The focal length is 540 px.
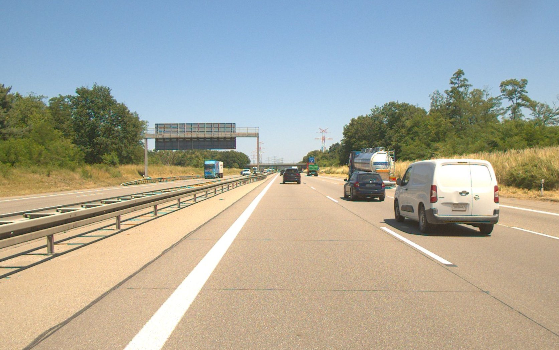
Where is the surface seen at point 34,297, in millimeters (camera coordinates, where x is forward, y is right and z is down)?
(6605, -2941, 1400)

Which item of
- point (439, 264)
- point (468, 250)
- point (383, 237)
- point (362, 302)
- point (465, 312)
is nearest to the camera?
point (465, 312)

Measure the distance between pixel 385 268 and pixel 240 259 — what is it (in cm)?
254

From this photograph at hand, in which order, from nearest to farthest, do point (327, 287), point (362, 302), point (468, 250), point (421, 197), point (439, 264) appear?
point (362, 302)
point (327, 287)
point (439, 264)
point (468, 250)
point (421, 197)

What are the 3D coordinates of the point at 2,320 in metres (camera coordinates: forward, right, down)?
(5.64, -2.83, 1.41)

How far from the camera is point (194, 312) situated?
5.90 metres

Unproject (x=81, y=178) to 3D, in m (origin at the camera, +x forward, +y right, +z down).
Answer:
(67.69, -24.52, 0.36)

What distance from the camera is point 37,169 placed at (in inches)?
2360

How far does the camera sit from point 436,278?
25.4ft

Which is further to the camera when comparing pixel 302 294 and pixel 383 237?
pixel 383 237

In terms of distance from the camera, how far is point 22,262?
29.8ft

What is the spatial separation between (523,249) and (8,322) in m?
9.20

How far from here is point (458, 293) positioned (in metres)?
6.84

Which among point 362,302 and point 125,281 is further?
point 125,281

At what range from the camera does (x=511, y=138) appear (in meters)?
59.5

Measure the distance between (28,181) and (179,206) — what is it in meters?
38.1

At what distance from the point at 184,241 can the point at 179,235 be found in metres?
1.04

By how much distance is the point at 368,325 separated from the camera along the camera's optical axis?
5436 millimetres

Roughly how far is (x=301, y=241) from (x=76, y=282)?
5.36 m

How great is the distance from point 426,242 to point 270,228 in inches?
170

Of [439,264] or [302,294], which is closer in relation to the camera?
[302,294]

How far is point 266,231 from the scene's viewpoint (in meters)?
13.8

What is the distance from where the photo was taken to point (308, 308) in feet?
20.0
